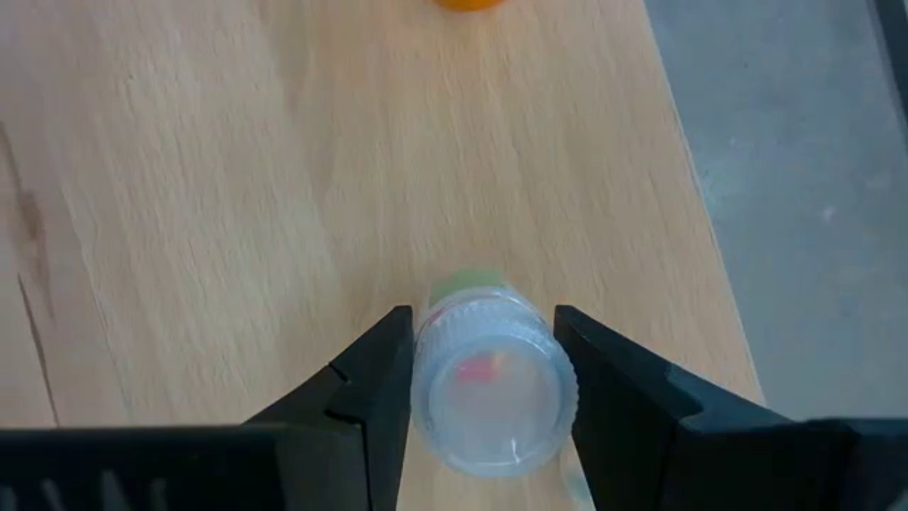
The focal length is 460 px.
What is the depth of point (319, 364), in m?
0.142
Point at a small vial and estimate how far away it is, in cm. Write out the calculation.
Pixel: (493, 392)
Edges: (413, 373), (573, 373)
Apparent size = 573 - 413 = 160 px
Real size ≈ 2.9 cm
Distance from the camera = focal length · real size / apparent size = 460 · 2.9 / 160 = 8.3 cm
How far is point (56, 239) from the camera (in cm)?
14.1
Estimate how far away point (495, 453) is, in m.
0.083
